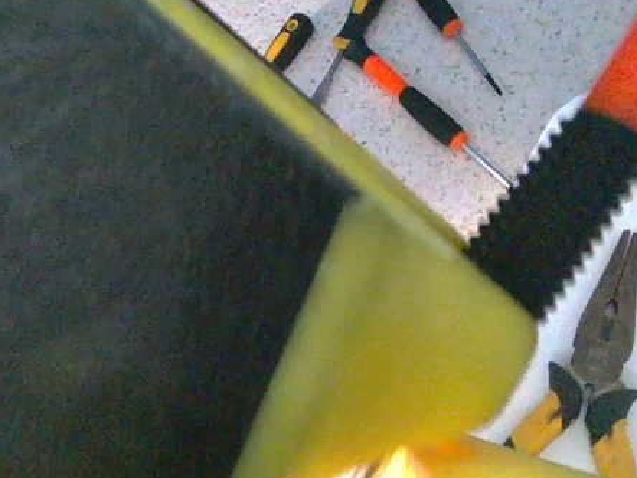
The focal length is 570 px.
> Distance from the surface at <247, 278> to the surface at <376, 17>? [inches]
I get 13.4 inches.
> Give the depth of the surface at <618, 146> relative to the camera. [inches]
About 2.5 inches from the camera.
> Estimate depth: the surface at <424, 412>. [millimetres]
Close to 63 millimetres.
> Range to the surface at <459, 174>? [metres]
About 0.301 metres.
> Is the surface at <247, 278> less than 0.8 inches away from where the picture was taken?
No
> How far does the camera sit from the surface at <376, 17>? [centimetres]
Its depth is about 35.3 centimetres.
